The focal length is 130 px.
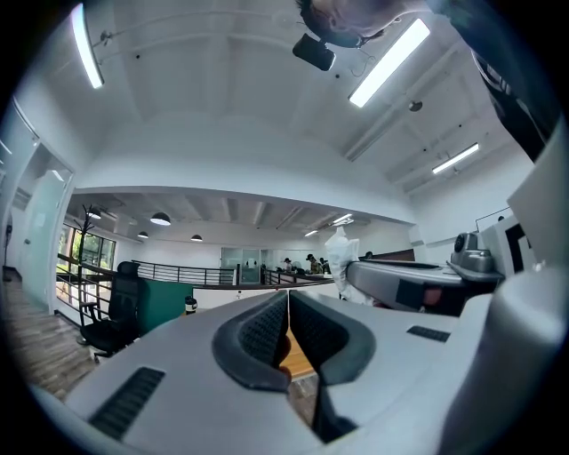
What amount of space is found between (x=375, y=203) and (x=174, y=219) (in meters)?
7.750

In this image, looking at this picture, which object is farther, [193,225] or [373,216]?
[193,225]

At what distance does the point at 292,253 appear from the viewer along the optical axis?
633.4cm

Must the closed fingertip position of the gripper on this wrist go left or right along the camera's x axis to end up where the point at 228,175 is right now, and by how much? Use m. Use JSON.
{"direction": "left", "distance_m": 0.773}

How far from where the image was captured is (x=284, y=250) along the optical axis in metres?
6.463

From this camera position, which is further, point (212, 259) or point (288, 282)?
point (212, 259)

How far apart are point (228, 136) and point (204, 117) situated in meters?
0.737

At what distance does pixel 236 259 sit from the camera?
20.433ft

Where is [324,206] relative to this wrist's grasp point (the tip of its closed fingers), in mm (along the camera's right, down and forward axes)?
(631, -386, 2001)

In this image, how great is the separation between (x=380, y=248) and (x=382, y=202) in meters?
2.541

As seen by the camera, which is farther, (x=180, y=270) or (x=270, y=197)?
(x=180, y=270)

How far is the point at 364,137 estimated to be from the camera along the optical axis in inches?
83.63

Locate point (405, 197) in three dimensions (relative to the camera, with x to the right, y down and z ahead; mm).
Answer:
(3709, -907, 3271)

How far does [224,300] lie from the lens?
4.008 ft

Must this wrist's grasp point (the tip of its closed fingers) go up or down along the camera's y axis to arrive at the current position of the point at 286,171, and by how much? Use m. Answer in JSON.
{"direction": "up", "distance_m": 0.929}

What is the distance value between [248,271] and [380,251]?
19.109ft

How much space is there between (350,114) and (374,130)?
0.563m

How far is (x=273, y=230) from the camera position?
6.813 m

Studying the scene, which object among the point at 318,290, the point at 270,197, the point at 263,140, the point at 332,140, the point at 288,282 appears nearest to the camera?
the point at 318,290

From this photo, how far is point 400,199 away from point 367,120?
94.08 inches

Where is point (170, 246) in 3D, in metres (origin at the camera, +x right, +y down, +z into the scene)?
(-5.500, 0.936, 5.219)

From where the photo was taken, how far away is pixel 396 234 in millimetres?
3879

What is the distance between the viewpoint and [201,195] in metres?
1.638

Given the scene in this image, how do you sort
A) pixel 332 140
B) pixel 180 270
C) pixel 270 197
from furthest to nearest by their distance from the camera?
pixel 180 270 > pixel 332 140 > pixel 270 197

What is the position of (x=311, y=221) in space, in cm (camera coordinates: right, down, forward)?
(121.8, -25.0, 617.6)

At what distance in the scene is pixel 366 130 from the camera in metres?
2.144

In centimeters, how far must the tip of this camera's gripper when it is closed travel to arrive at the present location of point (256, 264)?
679.5
